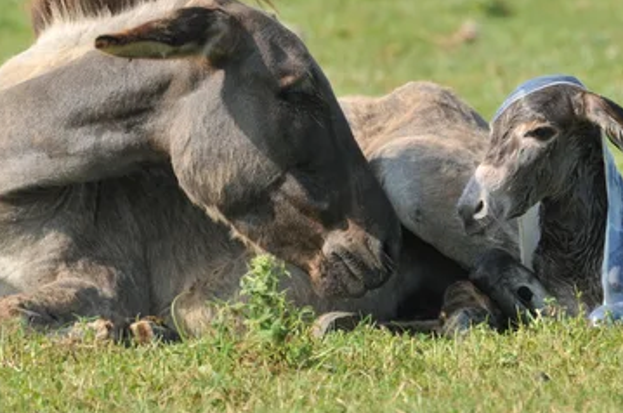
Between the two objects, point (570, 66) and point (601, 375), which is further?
point (570, 66)

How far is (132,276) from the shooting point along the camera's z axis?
46.3 feet

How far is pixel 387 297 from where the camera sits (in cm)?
1462

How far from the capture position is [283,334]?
12096 millimetres

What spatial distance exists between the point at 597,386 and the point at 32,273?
10.3ft

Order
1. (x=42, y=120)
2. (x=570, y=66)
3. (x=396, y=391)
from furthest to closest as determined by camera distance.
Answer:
(x=570, y=66), (x=42, y=120), (x=396, y=391)

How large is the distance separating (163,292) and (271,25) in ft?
5.15

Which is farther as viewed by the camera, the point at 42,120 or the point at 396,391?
the point at 42,120

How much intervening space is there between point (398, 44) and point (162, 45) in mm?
16215

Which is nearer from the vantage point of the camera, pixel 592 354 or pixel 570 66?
pixel 592 354

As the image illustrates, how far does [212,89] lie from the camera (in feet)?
42.8

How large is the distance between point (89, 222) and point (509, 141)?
1994 mm

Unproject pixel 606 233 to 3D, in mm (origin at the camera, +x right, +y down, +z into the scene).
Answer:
(1169, 107, 13388)

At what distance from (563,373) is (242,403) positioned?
3.97 feet

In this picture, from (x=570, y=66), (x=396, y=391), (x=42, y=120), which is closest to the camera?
(x=396, y=391)

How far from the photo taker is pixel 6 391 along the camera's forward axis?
1147 centimetres

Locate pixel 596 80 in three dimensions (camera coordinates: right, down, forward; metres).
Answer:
(2.13, -0.94, 25.28)

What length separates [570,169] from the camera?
13.4m

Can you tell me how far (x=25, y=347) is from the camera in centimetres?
1250

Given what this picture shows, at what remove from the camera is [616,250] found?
43.3 feet

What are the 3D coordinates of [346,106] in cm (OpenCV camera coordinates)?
(16, -47, 1603)

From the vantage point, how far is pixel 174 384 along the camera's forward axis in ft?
37.9

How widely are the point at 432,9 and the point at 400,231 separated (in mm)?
18005
